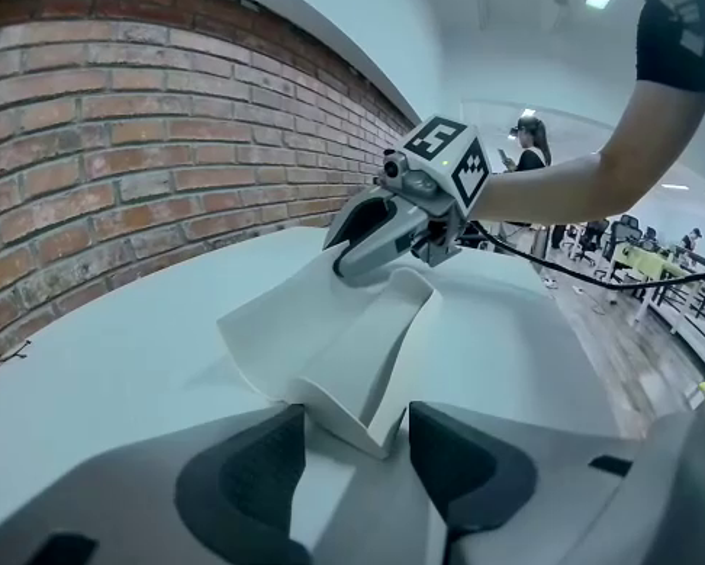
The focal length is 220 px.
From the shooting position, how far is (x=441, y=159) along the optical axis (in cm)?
17.7

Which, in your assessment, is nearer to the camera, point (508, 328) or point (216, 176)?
point (508, 328)

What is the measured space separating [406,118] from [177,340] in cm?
200.3

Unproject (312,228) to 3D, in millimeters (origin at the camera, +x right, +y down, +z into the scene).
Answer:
(-115, -156, 620)

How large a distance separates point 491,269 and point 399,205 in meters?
0.223

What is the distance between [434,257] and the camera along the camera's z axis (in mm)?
260

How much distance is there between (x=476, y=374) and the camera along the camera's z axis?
0.134 meters

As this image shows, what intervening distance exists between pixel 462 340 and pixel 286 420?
15.4 centimetres

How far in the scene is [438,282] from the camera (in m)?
0.278

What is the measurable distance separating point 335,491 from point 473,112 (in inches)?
185.89

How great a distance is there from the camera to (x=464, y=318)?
19.9 centimetres

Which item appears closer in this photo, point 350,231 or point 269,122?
point 350,231

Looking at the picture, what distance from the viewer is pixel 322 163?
82.9cm

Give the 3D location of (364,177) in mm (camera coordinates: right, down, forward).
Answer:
(66, -575, 1148)

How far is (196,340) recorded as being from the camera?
0.550 feet

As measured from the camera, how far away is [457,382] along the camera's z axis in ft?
0.422

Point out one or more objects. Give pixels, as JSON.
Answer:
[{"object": "glasses case", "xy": [325, 352]}]
